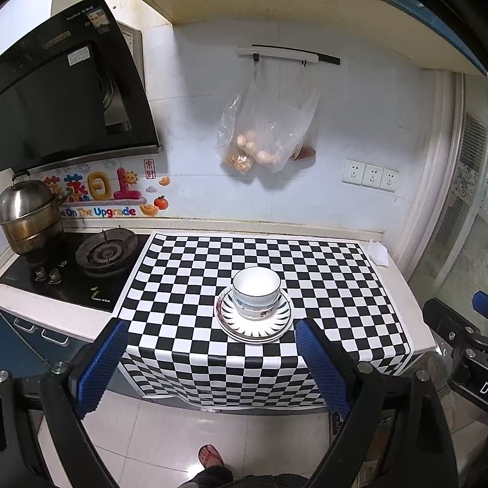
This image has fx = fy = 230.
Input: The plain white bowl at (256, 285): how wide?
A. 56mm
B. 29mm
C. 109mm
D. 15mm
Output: C. 109mm
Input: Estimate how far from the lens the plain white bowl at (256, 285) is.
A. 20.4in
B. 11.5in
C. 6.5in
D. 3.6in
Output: A. 20.4in
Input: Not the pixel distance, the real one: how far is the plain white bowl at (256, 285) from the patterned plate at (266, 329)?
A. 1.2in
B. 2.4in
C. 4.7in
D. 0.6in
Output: C. 4.7in
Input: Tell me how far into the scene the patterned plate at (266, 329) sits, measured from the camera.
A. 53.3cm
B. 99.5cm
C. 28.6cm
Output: A. 53.3cm
